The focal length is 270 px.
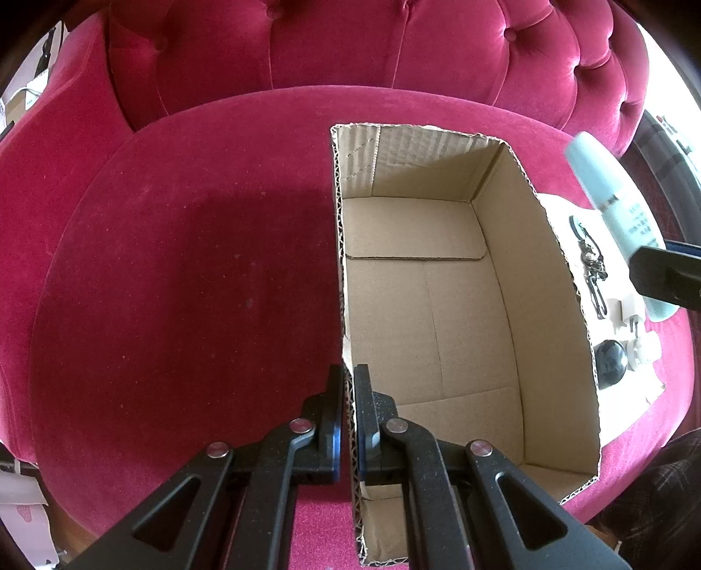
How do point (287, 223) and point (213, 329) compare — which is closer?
point (213, 329)

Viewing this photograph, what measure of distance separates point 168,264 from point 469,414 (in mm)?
225

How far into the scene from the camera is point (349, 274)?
16.4 centimetres

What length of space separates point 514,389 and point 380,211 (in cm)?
14.8

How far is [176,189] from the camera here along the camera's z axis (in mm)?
199

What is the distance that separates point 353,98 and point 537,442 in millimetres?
375

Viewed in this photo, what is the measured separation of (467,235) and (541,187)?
15.6cm

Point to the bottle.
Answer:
(613,197)

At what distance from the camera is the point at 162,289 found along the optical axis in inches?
6.38

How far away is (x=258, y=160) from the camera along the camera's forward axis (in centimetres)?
21.1

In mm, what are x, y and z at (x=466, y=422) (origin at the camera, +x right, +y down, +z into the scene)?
(69, 67, 133)

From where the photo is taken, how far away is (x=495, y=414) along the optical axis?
13.4 centimetres

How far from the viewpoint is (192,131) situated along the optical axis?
0.237 metres

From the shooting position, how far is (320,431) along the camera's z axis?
2.94 inches

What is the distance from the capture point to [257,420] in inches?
5.33

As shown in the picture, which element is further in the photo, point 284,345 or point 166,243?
point 166,243

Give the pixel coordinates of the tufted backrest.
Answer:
(394, 48)

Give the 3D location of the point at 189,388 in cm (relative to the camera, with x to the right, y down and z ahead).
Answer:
(-9.4, 5.1, 13.9)
